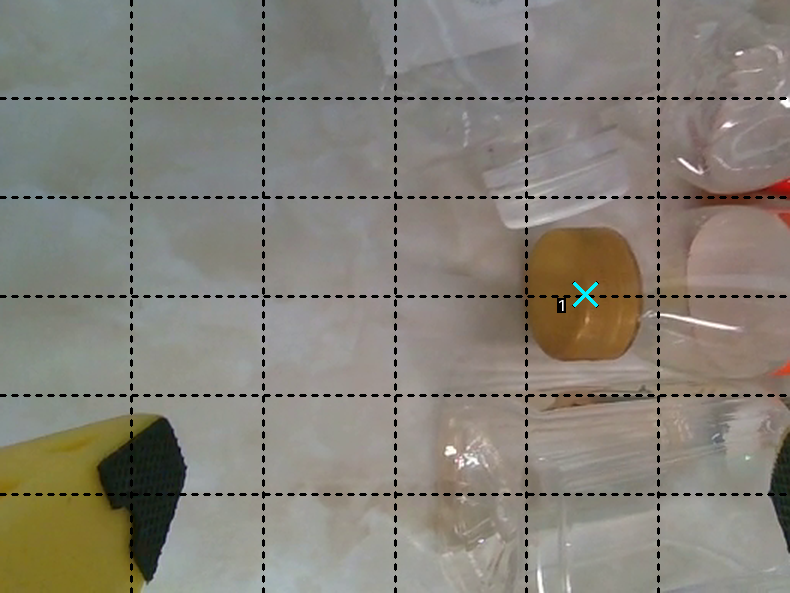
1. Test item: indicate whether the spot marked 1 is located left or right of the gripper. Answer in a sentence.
Compared with the jaws, the spot marked 1 is off to the right.
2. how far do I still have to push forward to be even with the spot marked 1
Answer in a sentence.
In the pointing direction, the distance still to close between the jaws and the spot marked 1 is 71 mm.
